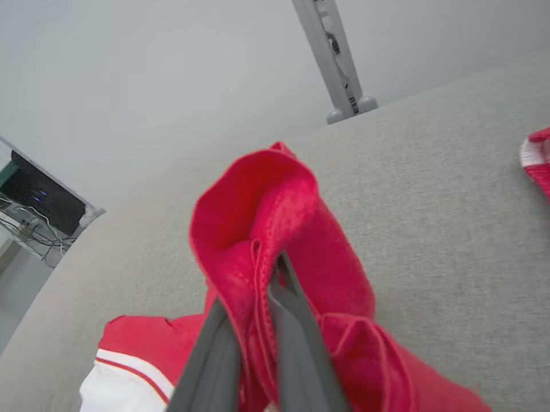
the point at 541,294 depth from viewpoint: 16.1 cm
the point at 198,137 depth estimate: 75.9 cm
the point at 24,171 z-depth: 135.4 cm
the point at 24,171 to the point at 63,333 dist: 141.5 cm
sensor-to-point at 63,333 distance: 38.2 cm
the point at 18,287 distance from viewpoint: 181.6 cm
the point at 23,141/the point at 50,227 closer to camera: the point at 23,141
